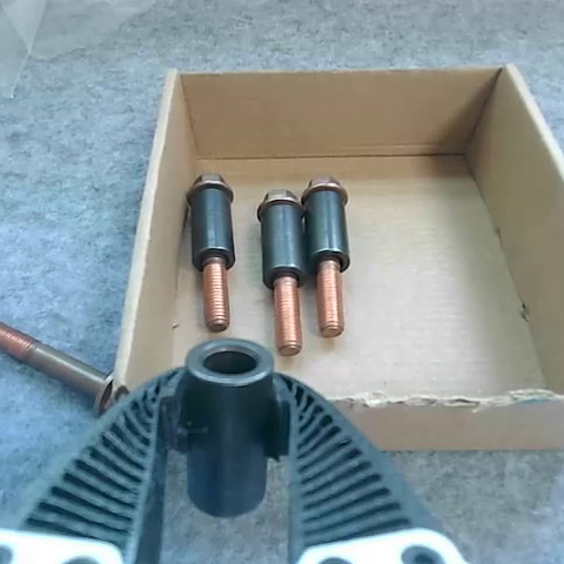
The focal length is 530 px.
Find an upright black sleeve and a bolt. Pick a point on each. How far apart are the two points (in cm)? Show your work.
Upright black sleeve: pixel (226, 464), depth: about 11.8 cm
Bolt: pixel (45, 356), depth: about 20.0 cm
Gap in the image plane: about 7.4 cm
Depth gap = 20.0 - 11.8 = 8.2 cm
Straight-line distance = sqrt(gap in the image plane^2 + depth gap^2) = sqrt(7.4^2 + 8.2^2) = 11.0 cm
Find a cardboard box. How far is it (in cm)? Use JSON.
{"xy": [337, 112], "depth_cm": 24.7}
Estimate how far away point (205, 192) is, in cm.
23.2
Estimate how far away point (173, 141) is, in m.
0.216
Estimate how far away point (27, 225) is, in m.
0.248
